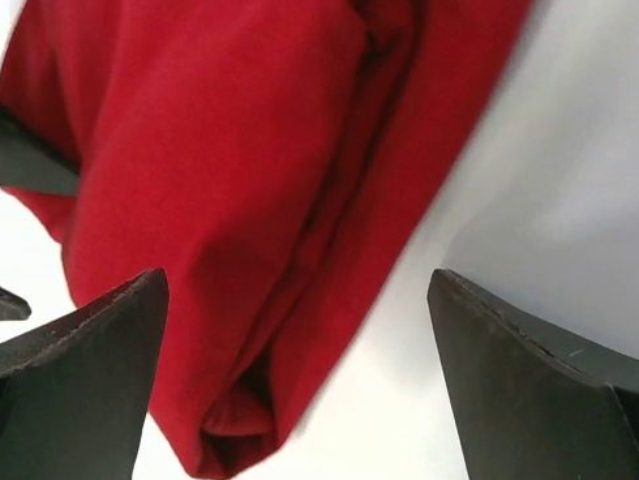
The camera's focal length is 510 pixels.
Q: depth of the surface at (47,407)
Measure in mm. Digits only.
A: 78
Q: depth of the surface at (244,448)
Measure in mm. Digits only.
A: 203
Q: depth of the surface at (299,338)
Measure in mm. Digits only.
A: 192
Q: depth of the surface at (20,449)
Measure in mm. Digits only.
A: 71
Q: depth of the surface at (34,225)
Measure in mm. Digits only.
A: 384
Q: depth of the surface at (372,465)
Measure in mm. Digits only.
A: 192
